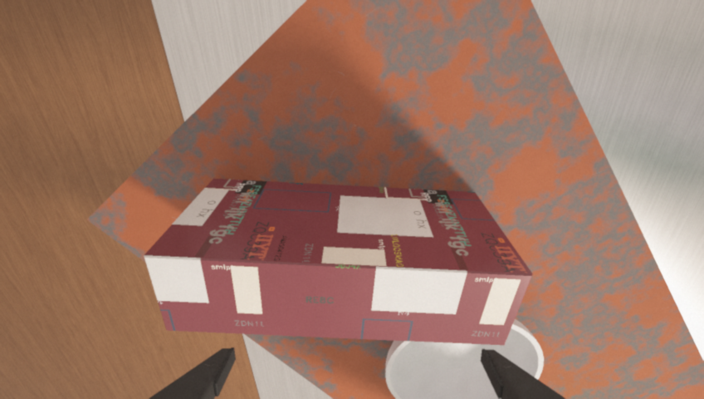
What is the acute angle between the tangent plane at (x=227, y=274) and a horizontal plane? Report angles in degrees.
~0 degrees
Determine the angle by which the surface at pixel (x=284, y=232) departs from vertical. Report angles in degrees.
~0 degrees
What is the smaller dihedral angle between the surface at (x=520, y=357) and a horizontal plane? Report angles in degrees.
~53 degrees
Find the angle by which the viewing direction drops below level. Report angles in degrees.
~62 degrees
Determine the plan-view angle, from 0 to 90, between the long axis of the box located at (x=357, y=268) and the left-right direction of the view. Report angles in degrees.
~3 degrees
